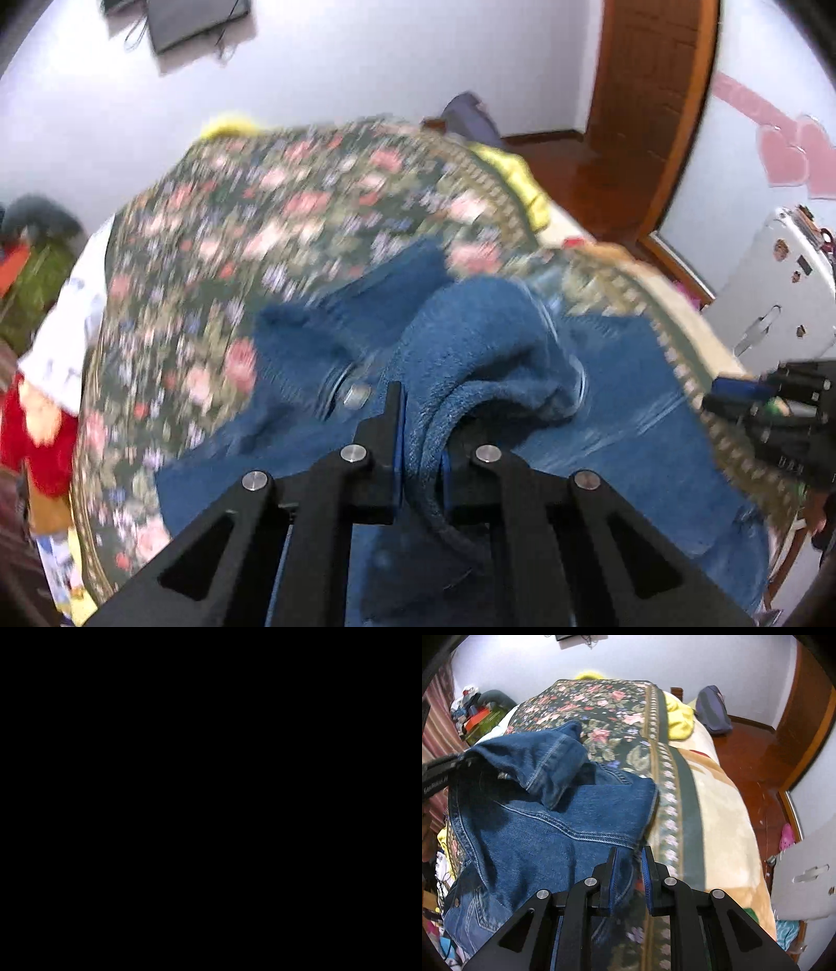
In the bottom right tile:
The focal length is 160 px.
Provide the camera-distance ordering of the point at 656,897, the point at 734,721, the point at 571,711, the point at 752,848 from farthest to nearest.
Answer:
the point at 734,721 → the point at 571,711 → the point at 752,848 → the point at 656,897

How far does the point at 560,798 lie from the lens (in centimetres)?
18.0

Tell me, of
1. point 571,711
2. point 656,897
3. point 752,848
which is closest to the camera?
point 656,897

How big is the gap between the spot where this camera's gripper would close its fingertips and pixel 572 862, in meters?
0.056

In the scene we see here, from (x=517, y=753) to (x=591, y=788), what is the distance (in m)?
0.104

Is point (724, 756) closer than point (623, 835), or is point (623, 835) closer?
point (623, 835)

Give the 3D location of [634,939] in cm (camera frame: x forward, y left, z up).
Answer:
(12.3, -0.3, -13.4)

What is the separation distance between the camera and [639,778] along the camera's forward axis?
0.219 meters

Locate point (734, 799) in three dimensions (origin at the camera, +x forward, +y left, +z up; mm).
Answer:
(234, -179, 17)

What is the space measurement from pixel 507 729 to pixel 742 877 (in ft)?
3.015

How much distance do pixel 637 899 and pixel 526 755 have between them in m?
0.206

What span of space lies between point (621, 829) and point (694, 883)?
10.2 cm

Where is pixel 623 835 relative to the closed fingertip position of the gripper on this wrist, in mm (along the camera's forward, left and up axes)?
(23, 8, 11)

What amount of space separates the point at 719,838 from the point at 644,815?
4.10 inches

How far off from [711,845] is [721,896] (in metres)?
0.129

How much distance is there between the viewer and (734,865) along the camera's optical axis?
0.162 metres

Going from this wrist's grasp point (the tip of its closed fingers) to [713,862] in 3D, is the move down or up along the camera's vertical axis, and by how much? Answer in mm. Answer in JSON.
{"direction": "down", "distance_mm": 27}

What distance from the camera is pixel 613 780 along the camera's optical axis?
0.222 meters

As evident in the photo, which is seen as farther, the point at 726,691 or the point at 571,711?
the point at 726,691

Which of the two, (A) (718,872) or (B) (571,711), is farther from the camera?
(B) (571,711)

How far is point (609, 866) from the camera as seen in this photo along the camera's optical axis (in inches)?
3.49

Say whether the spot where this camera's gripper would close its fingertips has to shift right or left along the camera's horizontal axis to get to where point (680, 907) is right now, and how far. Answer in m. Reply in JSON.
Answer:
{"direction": "right", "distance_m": 0.020}

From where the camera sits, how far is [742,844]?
0.604ft

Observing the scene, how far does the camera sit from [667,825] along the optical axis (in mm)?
194

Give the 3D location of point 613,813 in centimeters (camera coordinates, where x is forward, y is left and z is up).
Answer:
(16.6, 1.8, -0.5)

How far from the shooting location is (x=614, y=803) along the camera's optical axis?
17.4 cm

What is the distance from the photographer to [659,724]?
351 mm
